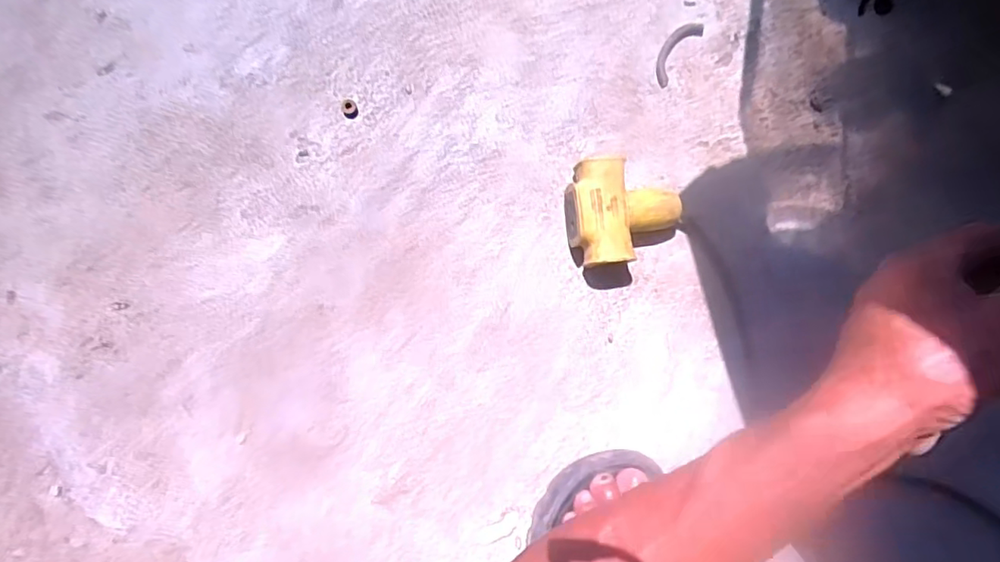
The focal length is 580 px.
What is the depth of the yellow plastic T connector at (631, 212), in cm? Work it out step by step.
Opposite edges: (564, 210), (682, 210)
Real span ≈ 9.4 cm
Span in pixels = 682 - 564 = 118 px
Depth = focal length × real span / span in pixels = 580 × 9.4 / 118 = 46.2 cm
